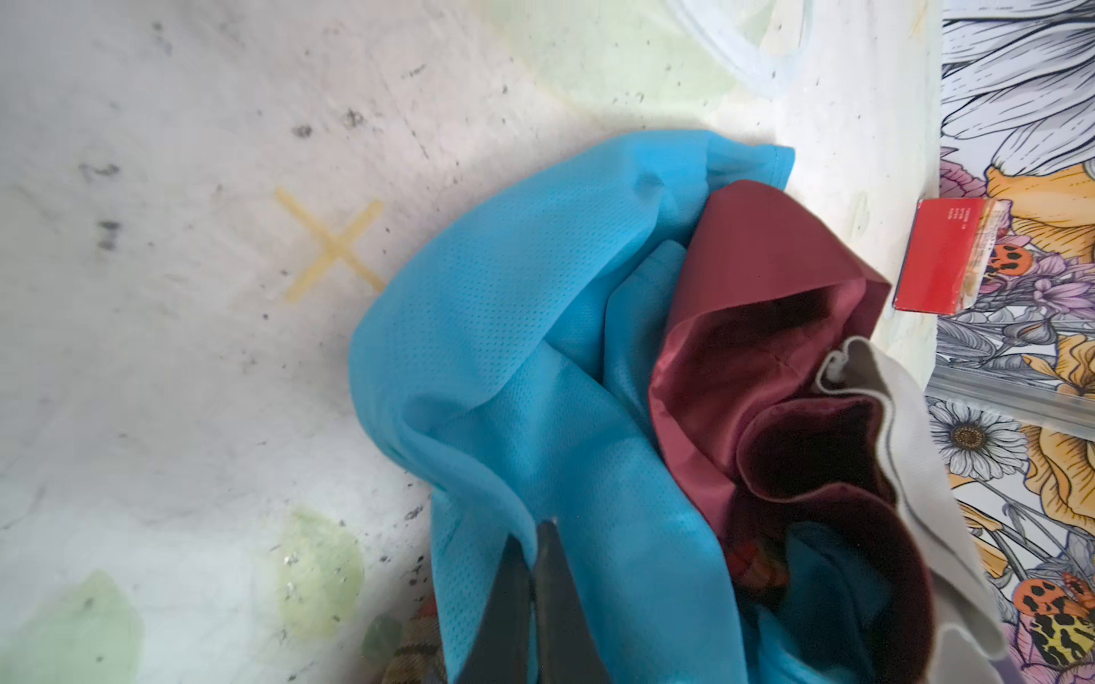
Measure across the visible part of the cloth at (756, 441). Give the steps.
Real size ≈ 6.9 cm
Endpoints: (663, 454), (881, 424)
Size in pixels = √((881 − 663)² + (454 − 424)²) = 220 px
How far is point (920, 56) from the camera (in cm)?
30.2
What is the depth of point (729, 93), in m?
0.175
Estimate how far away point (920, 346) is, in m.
0.533
